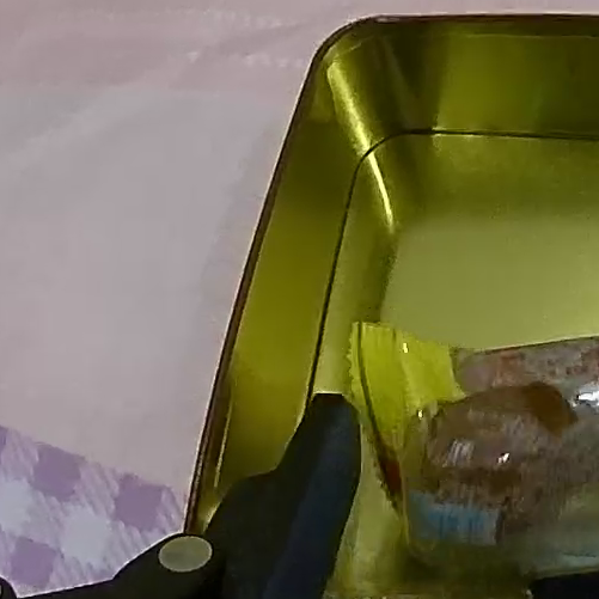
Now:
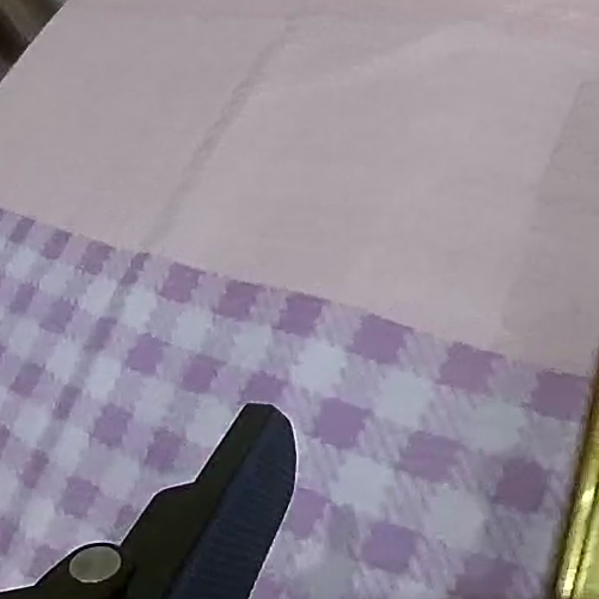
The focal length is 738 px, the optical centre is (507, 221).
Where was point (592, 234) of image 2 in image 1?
hidden
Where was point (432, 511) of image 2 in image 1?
out of view
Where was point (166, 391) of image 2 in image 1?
out of view
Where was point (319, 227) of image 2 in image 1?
[7, 339]
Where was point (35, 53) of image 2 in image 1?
out of view
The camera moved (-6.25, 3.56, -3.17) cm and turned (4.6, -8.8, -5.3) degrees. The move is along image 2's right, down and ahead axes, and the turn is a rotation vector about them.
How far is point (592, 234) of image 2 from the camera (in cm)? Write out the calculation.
Match in image 1: hidden, so can't triangulate
Depth ≈ 21.2 cm
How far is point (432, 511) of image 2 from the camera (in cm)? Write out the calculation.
Match in image 1: out of view, so can't triangulate
Depth ≈ 17.4 cm
